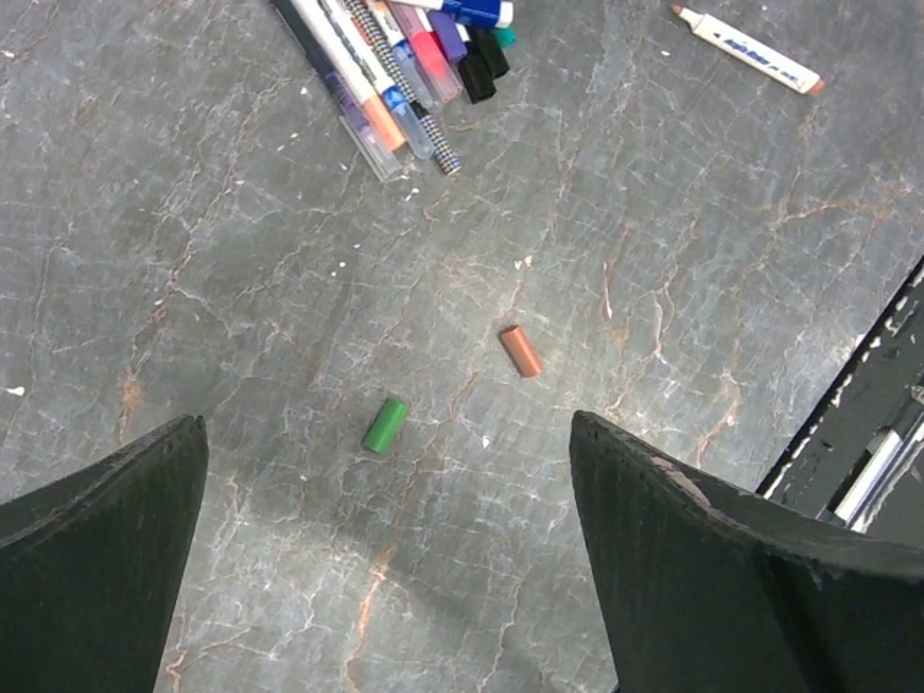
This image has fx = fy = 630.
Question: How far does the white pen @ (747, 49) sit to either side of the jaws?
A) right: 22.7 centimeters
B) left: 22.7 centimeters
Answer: A)

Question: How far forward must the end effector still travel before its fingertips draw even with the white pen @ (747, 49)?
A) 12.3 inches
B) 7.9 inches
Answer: A)

